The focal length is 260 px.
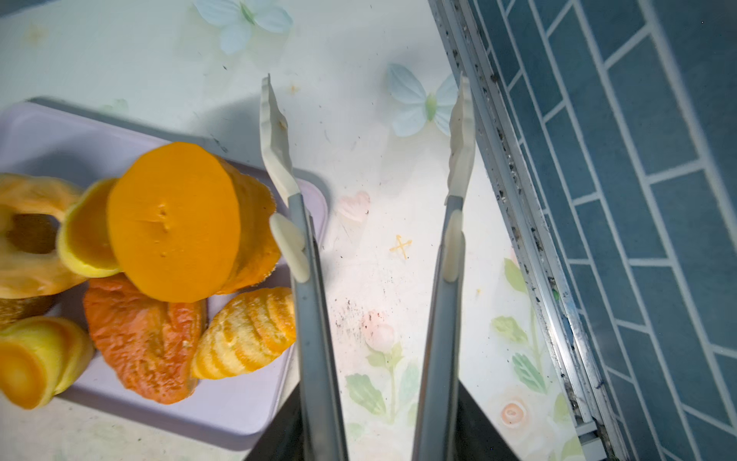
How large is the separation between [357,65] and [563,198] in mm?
277

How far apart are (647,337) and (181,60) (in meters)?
0.56

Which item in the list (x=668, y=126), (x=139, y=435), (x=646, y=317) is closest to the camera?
(x=668, y=126)

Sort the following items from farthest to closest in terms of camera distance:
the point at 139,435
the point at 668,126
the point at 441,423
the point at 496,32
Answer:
the point at 496,32 → the point at 139,435 → the point at 668,126 → the point at 441,423

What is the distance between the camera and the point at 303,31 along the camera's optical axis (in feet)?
1.01

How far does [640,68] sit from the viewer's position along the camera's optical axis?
0.19m

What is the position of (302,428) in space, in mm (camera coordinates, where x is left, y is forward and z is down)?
(22, 76, 52)

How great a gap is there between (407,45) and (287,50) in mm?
142

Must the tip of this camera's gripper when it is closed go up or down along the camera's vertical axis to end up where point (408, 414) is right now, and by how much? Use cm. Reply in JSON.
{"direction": "down", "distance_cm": 12.2}

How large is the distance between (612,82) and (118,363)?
48.2 centimetres

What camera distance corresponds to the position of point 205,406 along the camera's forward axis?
10.80 inches

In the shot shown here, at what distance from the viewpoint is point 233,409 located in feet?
0.90

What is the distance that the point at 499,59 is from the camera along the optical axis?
33.5cm

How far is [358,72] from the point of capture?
0.30m

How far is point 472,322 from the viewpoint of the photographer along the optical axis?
0.28 metres

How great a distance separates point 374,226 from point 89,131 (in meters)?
0.34

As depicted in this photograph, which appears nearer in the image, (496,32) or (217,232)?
(217,232)

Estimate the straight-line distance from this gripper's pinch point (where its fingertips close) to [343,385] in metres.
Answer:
0.21

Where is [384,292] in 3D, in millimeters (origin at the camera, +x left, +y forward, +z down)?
(-10, 286, 53)

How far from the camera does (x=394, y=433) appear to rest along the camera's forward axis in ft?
0.91

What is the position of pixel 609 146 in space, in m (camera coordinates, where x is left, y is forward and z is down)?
(-0.205, 0.227, -0.079)

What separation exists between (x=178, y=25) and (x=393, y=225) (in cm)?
33.7

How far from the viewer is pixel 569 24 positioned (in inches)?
9.11

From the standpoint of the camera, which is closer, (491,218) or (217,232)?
(217,232)

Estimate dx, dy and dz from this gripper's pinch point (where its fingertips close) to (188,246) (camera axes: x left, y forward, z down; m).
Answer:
(0.143, 0.106, -0.047)

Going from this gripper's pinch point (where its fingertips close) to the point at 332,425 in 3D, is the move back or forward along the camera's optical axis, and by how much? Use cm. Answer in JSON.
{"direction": "back", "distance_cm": 2.5}

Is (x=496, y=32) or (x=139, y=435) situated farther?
(x=496, y=32)
